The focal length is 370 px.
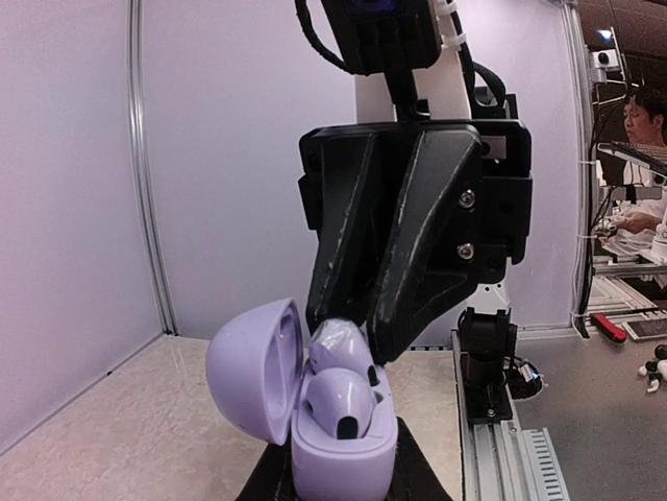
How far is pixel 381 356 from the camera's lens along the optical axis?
0.090 metres

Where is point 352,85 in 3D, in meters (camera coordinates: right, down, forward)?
(0.037, -0.337, 0.696)

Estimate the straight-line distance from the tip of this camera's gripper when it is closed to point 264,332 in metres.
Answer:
0.042

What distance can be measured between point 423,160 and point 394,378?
0.581 meters

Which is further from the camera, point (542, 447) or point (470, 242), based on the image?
point (542, 447)

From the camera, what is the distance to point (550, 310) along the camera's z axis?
28.04 inches

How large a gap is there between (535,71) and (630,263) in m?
0.838

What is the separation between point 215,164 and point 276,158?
0.155 m

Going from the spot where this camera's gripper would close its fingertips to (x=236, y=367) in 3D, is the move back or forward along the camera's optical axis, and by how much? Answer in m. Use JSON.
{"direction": "back", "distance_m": 0.026}

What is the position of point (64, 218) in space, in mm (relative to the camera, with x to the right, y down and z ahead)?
(-562, -68, 620)

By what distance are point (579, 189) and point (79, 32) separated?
45.06 inches

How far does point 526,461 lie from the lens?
377 mm

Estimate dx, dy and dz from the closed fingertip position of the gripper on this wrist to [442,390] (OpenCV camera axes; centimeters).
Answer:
(18.0, 18.3, 47.7)

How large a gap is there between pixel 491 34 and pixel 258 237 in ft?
2.186

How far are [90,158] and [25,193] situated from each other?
0.195 meters

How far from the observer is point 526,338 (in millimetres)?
687

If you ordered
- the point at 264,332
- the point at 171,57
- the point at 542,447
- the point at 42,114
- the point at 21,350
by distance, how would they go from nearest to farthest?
1. the point at 264,332
2. the point at 542,447
3. the point at 21,350
4. the point at 42,114
5. the point at 171,57

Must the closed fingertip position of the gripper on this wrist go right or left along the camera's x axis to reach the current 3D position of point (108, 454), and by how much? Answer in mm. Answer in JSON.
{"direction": "left", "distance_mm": 352}

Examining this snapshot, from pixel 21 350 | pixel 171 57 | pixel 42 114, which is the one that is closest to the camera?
pixel 21 350

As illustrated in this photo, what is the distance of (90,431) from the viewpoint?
19.01 inches

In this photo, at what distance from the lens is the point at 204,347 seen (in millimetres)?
803

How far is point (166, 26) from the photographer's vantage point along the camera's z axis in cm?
74.3

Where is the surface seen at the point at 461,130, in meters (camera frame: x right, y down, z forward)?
(0.045, -0.043, 0.122)

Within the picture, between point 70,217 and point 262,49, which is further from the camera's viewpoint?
point 262,49

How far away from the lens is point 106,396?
0.592 meters

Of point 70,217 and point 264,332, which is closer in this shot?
point 264,332

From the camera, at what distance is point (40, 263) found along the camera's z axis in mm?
558
